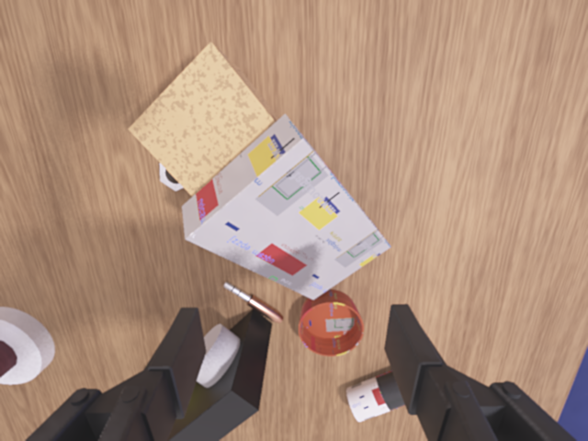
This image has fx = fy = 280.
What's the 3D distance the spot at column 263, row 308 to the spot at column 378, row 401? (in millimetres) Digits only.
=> 153
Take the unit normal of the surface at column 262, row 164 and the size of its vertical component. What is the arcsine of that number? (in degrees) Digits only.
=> 34
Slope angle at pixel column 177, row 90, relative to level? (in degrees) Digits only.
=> 0
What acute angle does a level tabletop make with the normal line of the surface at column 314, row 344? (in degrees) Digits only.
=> 5
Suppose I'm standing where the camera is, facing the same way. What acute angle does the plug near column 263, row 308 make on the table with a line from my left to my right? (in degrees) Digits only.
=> 37
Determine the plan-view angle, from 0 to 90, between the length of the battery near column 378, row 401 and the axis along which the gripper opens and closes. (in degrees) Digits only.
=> 29
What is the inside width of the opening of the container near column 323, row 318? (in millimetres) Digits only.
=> 59
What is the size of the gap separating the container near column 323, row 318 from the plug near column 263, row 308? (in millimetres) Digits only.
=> 17
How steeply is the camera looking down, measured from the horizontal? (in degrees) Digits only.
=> 71
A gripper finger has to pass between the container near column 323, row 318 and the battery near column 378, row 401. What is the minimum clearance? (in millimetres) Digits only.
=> 60
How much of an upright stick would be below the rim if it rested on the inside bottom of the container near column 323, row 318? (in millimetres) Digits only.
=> 21
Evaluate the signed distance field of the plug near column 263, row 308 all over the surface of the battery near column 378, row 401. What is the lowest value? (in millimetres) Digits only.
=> 112
